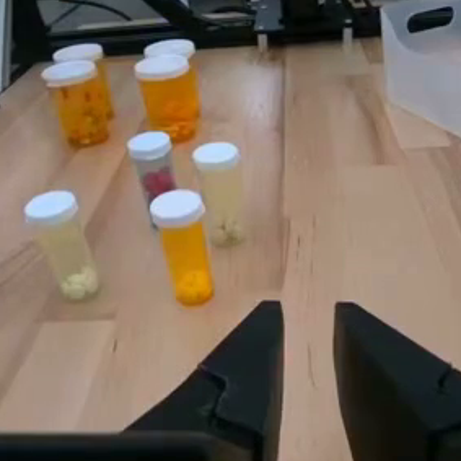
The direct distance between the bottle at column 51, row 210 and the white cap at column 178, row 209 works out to 69 millimetres.
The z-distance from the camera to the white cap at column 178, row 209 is 264 millimetres.
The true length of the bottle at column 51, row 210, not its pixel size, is 64 millimetres.
